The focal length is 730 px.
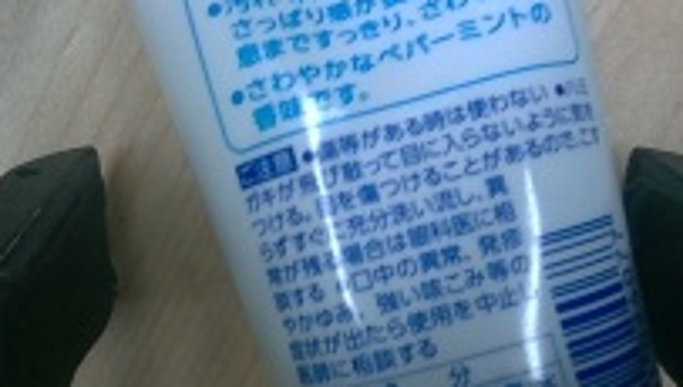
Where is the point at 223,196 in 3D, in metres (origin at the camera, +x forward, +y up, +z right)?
(0.082, 0.000, -0.013)

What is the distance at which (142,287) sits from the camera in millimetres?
102

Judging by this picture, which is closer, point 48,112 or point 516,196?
point 516,196

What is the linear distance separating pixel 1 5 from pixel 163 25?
3.0cm

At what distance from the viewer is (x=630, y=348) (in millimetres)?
77

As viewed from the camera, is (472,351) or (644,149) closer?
(472,351)

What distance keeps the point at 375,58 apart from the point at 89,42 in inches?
1.70

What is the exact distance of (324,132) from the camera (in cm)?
7.7

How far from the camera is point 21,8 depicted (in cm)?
9.8

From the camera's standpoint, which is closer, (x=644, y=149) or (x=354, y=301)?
(x=354, y=301)

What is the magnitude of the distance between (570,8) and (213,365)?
0.066 metres

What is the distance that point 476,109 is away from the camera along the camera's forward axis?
7.7 centimetres

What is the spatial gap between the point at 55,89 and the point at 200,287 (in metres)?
0.034

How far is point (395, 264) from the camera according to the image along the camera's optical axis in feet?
0.245

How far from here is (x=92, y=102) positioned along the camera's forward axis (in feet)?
0.325

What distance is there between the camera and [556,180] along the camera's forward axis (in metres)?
0.077

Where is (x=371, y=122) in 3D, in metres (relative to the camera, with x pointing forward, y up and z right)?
(0.077, 0.007, 0.003)

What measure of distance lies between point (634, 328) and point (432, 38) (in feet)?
0.119

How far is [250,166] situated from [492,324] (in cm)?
3.0

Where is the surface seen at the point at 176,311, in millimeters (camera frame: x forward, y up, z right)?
(102, -17, -23)

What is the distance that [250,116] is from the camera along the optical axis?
0.078 meters
